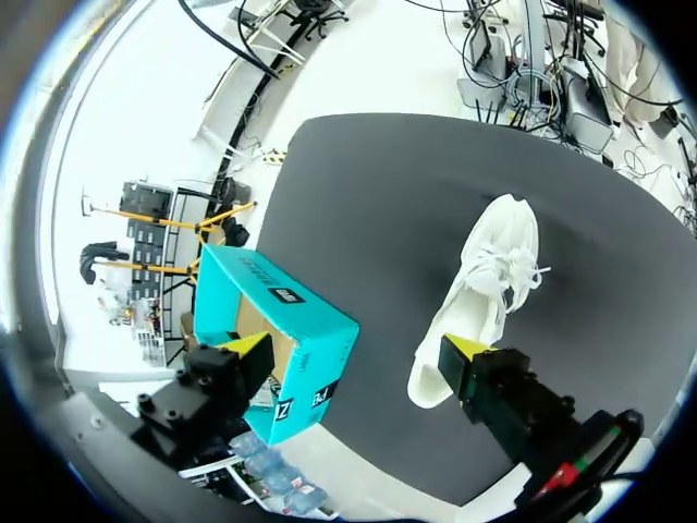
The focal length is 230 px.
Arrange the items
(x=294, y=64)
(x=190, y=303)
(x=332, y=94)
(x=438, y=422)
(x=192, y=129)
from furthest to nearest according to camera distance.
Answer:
1. (x=190, y=303)
2. (x=294, y=64)
3. (x=192, y=129)
4. (x=332, y=94)
5. (x=438, y=422)

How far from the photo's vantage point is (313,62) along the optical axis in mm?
1851

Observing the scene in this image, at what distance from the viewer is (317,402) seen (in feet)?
1.245

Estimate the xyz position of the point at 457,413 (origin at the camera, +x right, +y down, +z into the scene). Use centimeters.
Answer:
(17.1, 25.7, 28.1)

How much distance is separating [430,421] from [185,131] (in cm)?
313.9

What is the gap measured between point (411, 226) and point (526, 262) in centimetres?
19.8

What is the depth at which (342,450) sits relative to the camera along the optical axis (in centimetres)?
126.3

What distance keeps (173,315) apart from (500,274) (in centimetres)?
361.8

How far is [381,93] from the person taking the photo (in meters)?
1.321

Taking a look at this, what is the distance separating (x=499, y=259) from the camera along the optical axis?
21.2 cm

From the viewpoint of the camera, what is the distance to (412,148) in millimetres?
373

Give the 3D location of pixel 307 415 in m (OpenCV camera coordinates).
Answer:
(-0.091, 0.318, 0.370)

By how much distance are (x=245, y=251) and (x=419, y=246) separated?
44.1 cm

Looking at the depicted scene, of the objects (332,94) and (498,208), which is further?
(332,94)

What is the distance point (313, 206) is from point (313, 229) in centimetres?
5.3

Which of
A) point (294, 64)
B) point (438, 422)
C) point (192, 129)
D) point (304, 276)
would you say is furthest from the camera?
point (294, 64)

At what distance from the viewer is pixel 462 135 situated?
1.053 feet

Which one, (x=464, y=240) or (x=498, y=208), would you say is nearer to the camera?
(x=498, y=208)

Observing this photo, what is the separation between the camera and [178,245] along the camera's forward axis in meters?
2.319

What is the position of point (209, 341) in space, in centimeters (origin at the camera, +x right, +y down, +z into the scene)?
(-41.0, 24.4, 52.8)

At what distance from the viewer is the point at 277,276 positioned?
0.480 metres

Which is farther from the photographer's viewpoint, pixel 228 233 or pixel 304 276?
pixel 228 233

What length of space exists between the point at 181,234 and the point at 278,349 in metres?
2.744
